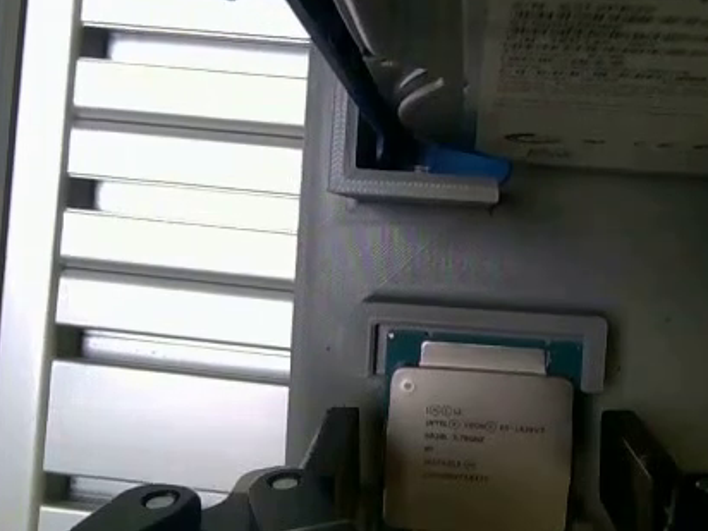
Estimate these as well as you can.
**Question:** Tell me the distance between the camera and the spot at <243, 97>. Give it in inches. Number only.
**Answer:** 7.0

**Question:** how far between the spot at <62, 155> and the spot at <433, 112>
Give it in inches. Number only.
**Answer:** 4.8

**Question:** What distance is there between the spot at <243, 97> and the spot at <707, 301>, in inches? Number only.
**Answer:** 5.0

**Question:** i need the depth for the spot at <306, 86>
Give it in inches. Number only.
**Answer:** 6.8

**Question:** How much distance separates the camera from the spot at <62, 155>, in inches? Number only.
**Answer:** 7.3

